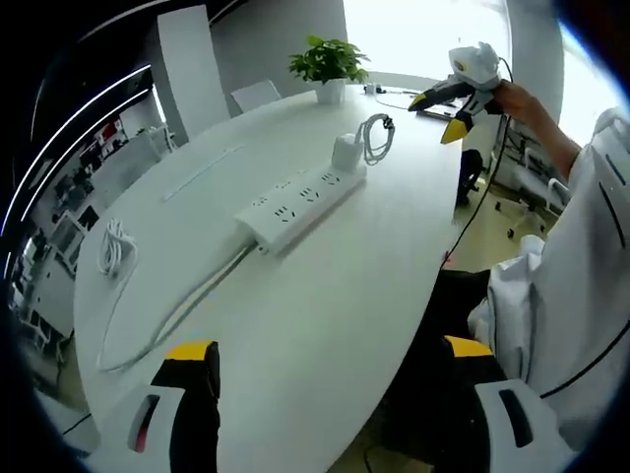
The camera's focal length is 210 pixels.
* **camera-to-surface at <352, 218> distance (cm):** 27.0
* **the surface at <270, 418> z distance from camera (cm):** 12.7
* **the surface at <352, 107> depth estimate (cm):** 70.5
